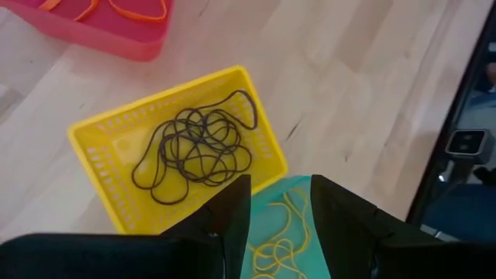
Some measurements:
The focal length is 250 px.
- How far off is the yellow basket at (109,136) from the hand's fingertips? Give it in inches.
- 7.3 inches
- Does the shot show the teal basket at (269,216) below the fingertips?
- yes
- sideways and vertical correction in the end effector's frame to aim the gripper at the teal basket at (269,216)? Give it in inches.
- right by 0.5 inches / down by 5.0 inches
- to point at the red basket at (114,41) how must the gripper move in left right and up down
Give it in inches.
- left by 4.6 inches / up by 2.5 inches
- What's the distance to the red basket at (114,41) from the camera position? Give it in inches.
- 7.7 inches
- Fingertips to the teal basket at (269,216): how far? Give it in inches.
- 7.8 inches
